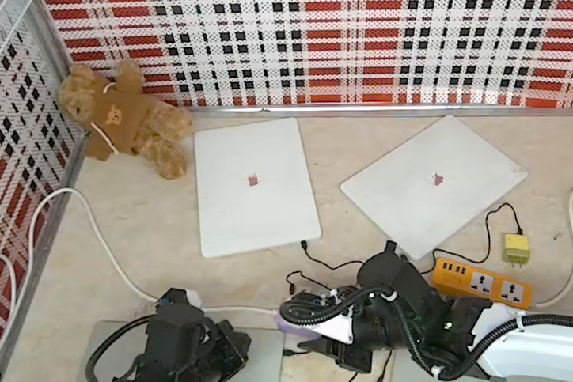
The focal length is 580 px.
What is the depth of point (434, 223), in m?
1.043
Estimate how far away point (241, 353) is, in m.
0.772
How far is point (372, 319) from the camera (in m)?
0.720
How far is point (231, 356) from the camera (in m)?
0.773
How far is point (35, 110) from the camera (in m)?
1.086
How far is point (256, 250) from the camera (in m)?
1.018
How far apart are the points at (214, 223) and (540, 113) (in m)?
0.741
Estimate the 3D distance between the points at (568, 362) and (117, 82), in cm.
94.5
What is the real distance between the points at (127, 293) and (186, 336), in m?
0.333
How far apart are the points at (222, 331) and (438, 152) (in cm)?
58.1
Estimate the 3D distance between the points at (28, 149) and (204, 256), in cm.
39.0
